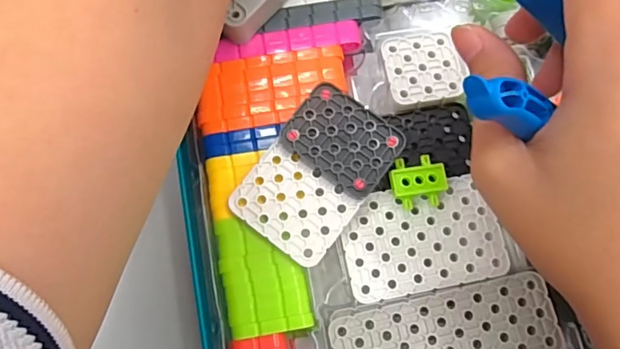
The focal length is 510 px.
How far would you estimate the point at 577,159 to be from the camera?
147mm

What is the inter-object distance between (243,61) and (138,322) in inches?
5.71

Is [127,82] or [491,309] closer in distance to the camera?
[127,82]

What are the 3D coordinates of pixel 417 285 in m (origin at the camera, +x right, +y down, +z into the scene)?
(0.051, 0.052, 0.241)

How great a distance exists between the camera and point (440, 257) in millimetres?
245

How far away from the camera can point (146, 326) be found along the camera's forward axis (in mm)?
267

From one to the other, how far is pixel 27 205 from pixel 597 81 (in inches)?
5.89

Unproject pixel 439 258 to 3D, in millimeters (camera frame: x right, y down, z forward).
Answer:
(62, 40, 245)

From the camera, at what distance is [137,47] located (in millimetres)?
148

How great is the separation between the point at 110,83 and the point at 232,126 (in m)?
0.11

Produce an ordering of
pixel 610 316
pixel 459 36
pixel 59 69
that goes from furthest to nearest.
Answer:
pixel 459 36, pixel 610 316, pixel 59 69

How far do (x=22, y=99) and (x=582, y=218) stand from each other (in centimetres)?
15.4

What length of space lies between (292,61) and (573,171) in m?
0.15

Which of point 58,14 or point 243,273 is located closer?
point 58,14

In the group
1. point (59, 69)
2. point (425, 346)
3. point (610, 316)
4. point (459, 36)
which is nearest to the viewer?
point (59, 69)

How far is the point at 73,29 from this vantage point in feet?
0.45

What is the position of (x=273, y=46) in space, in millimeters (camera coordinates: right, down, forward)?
(-18, -65, 261)

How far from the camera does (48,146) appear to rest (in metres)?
0.12

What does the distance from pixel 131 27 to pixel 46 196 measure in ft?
0.18

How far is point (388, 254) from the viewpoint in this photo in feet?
0.80

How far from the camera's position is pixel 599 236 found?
150 millimetres

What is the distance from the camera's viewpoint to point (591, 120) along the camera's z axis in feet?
0.47

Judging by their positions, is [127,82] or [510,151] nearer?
[127,82]
